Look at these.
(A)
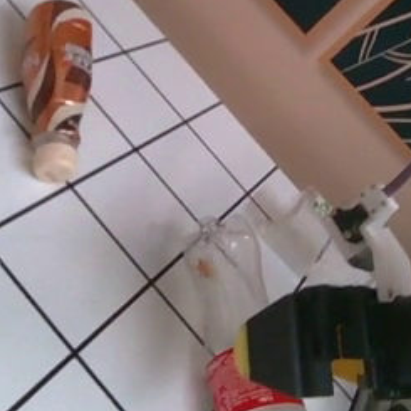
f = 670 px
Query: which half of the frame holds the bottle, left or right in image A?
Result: left
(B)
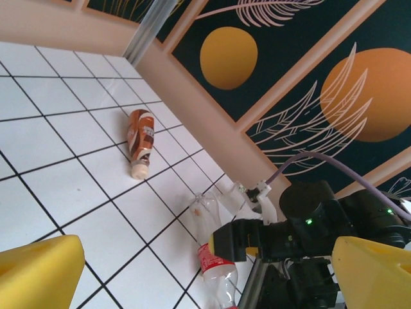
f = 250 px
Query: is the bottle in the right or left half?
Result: left
